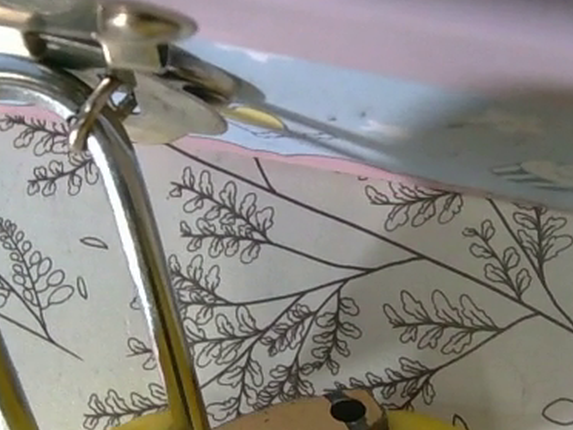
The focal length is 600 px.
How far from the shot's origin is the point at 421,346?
99 mm

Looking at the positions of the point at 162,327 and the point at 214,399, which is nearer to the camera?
the point at 162,327

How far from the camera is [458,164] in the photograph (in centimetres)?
8.1

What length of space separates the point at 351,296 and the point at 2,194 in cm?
6.4

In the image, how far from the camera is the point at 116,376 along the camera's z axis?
0.335 feet

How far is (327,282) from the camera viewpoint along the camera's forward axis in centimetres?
10.0

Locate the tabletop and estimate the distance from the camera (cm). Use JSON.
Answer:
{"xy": [516, 310], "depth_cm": 9.8}

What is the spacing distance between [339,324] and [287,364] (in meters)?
0.01

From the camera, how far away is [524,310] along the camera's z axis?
98mm

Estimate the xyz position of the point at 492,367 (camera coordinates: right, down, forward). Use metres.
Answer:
(0.033, 0.025, 0.098)

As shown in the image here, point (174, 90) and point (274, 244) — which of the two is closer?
point (174, 90)

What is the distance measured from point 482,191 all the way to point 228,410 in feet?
0.18

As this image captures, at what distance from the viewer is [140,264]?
0.07 metres

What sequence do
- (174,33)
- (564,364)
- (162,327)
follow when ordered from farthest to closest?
1. (564,364)
2. (162,327)
3. (174,33)

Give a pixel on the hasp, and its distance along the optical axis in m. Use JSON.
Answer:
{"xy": [93, 20], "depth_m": 0.053}

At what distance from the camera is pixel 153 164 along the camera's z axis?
0.342 ft

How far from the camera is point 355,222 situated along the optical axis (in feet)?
0.33

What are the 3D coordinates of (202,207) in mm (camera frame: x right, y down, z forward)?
(-14, -1, 103)

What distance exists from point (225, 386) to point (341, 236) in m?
0.03
